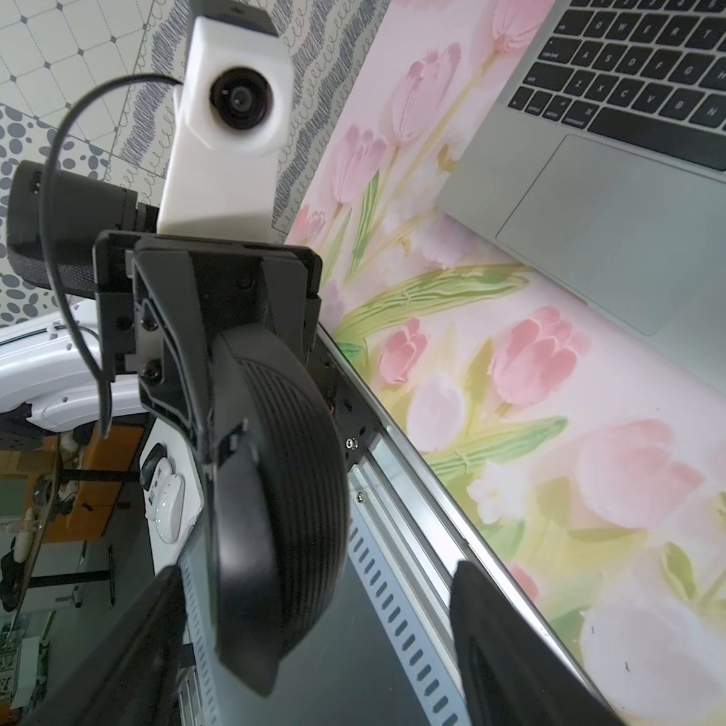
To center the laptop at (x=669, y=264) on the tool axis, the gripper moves 214 millimetres right and 24 millimetres up.
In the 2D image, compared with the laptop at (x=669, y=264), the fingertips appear lower.
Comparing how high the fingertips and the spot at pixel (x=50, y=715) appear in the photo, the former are higher.
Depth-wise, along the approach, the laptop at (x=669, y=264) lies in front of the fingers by 183 millimetres.
